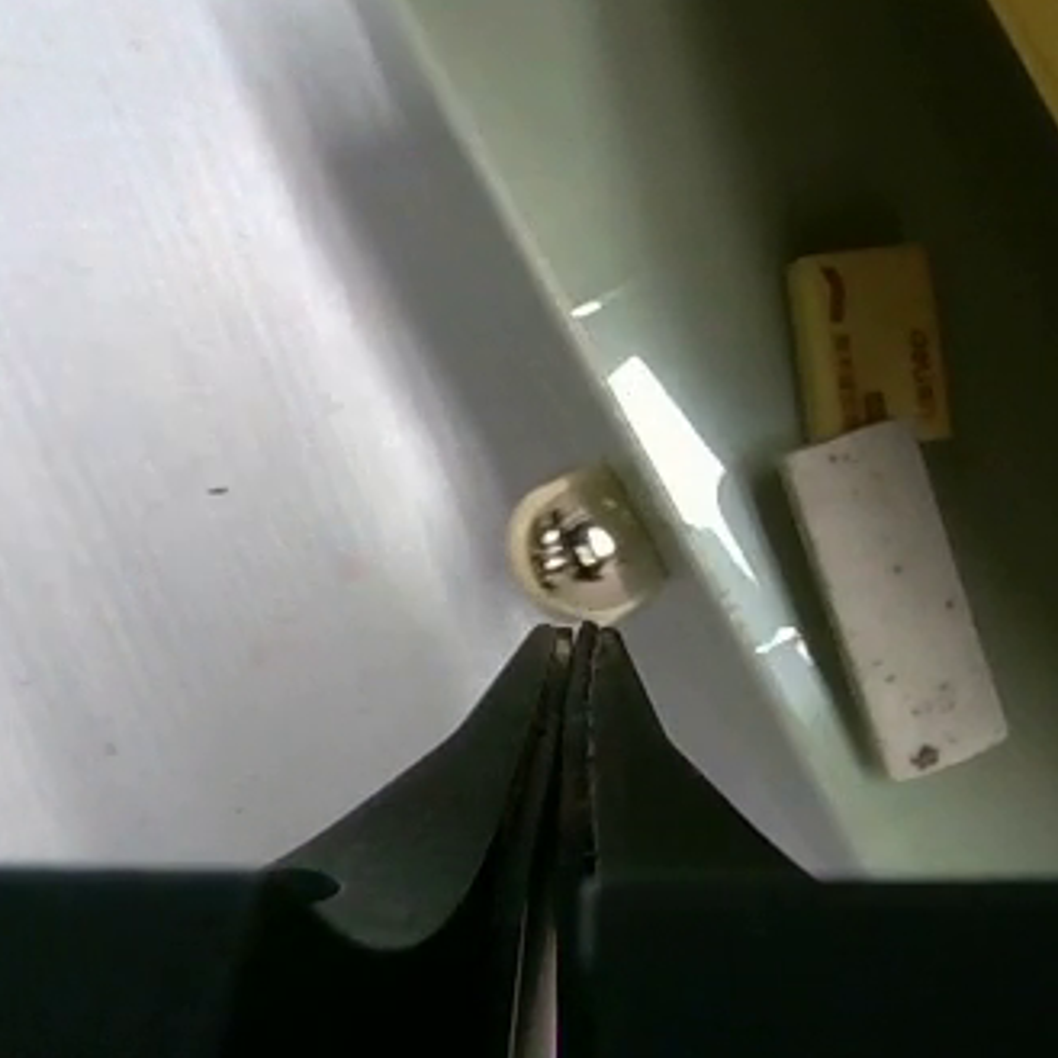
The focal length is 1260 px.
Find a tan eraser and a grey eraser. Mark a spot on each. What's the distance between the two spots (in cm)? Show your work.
Tan eraser: at (869, 345), depth ≈ 20.4 cm
Grey eraser: at (892, 602), depth ≈ 19.5 cm
Difference in the image plane ≈ 4.1 cm
Depth difference = 20.4 - 19.5 = 0.9 cm
Straight-line distance = √(difference in the image plane² + depth difference²) = √(4.1² + 0.9²) = 4.2 cm
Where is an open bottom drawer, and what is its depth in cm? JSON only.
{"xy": [564, 49], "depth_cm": 18.8}
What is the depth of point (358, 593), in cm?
23.0
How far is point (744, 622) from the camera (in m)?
0.208
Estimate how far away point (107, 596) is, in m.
0.225
